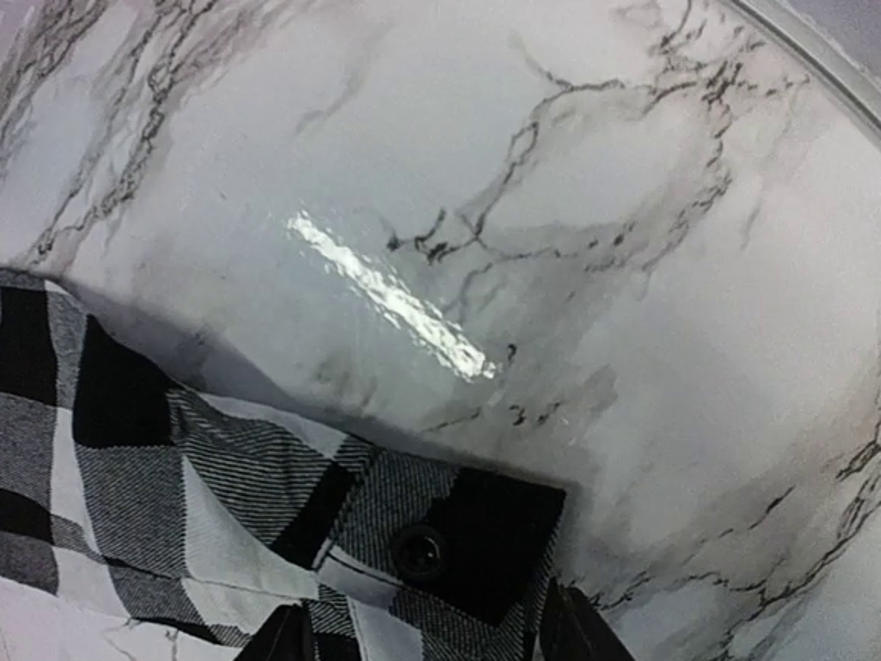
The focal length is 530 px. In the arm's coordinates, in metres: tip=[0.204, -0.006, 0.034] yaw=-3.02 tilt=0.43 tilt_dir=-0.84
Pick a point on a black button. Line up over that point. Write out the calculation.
Black button: at (419, 550)
Going straight down, the gripper lands at: (429, 595)
Gap right in the image ≈ -0.003 m
Gap up in the image ≈ 0.010 m
Image right, in the arm's axes = (cos(yaw), sin(yaw)) = (cos(-3.02), sin(-3.02)) = (-0.993, -0.121)
Image up, in the arm's axes = (-sin(yaw), cos(yaw)) = (0.121, -0.993)
Move = gap right · image right + gap up · image up = -0.003 · (-0.993, -0.121) + 0.010 · (0.121, -0.993) = (0.004, -0.010) m
Target = tip + move = (0.204, -0.006) + (0.004, -0.010) = (0.208, -0.016) m
Distance to move = √(0.004² + (-0.010)²) = 0.011 m
Lined up to begin with (within 0.02 m)? 0.011 < 0.02, so yes
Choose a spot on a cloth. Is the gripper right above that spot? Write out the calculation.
Cloth: at (113, 489)
Going straight down, the gripper lands at: (429, 595)
Gap right in the image ≈ -0.092 m
Gap up in the image ≈ 0.012 m
Image right, in the arm's axes = (cos(yaw), sin(yaw)) = (cos(-3.02), sin(-3.02)) = (-0.993, -0.121)
Image up, in the arm's axes = (-sin(yaw), cos(yaw)) = (0.121, -0.993)
Move = gap right · image right + gap up · image up = -0.092 · (-0.993, -0.121) + 0.012 · (0.121, -0.993) = (0.093, -0.001) m
Target = tip + move = (0.204, -0.006) + (0.093, -0.001) = (0.297, -0.007) m
Distance to move = √(0.093² + (-0.001)²) = 0.093 m
Lined up (within 0.02 m)? 0.093 ≥ 0.02, so no
